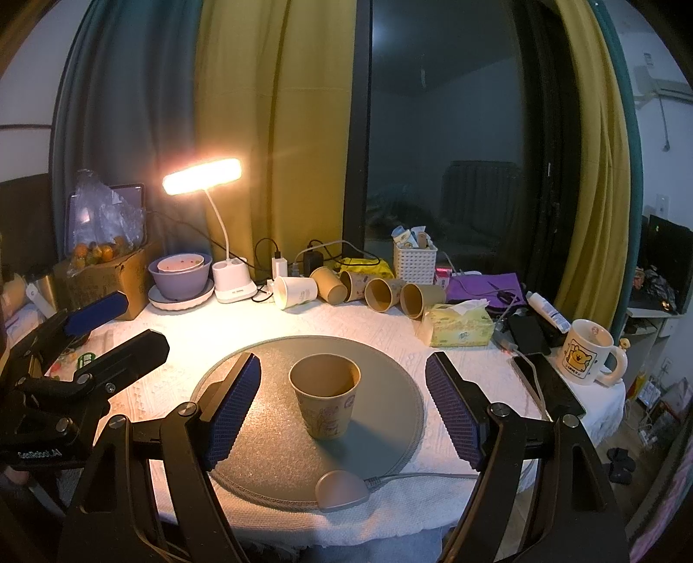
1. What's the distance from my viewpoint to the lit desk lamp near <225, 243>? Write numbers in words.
Fifty-nine centimetres
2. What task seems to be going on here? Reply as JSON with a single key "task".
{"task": "picking up a paper cup from the table"}
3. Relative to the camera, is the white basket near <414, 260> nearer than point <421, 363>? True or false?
False
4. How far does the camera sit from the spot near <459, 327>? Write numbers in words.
Forty-three centimetres
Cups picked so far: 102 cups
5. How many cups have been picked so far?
102 cups
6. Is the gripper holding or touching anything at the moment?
No, the gripper's jaws are open and it isn't holding anything.
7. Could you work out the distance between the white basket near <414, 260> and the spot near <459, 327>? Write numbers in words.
Twenty-five centimetres
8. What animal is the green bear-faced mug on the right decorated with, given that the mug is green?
The mug is white, not green; it shows a bear.
